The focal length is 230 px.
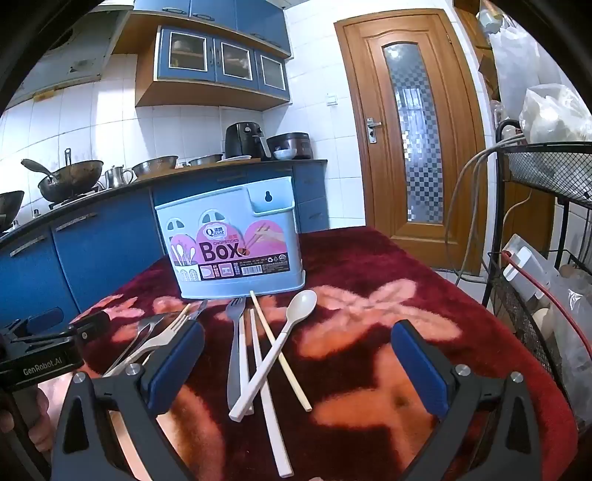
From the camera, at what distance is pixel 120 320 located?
234mm

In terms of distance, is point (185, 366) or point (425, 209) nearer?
point (185, 366)

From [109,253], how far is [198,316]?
0.560 meters

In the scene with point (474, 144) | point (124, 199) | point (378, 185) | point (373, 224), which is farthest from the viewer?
point (373, 224)

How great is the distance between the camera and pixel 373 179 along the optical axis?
1425 millimetres

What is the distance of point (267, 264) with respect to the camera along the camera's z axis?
282 mm

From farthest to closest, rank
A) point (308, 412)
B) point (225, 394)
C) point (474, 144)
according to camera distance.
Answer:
point (474, 144) → point (225, 394) → point (308, 412)

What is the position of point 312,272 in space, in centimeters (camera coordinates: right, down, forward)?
(2.4, 2.2, 33.7)

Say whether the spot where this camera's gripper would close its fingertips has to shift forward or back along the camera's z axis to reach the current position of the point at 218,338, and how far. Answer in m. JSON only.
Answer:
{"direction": "forward", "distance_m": 0.071}

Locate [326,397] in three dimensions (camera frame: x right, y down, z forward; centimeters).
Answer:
(1.9, 9.0, 12.5)

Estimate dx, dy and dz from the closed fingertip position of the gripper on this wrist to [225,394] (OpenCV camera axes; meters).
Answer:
(-0.052, 0.062, 0.006)

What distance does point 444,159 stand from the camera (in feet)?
3.636

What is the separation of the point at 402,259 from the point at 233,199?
262 millimetres

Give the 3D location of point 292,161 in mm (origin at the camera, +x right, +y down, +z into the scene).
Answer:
(-25, -551, 1232)

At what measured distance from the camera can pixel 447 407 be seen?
0.166 feet

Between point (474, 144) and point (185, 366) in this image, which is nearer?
point (185, 366)

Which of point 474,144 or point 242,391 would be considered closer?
point 242,391

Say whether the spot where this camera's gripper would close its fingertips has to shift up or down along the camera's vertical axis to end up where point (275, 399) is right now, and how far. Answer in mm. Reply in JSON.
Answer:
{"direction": "down", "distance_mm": 57}

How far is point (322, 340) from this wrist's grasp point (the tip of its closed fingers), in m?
0.065

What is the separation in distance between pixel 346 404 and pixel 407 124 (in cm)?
156.0

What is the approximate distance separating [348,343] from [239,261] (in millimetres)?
169

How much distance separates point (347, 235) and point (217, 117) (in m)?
1.420

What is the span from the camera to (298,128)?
1.564m

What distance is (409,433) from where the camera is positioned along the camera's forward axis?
8.6 cm

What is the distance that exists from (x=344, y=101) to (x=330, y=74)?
0.254 meters

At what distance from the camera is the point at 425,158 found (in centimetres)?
118.4

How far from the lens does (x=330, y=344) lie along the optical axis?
17.5 cm
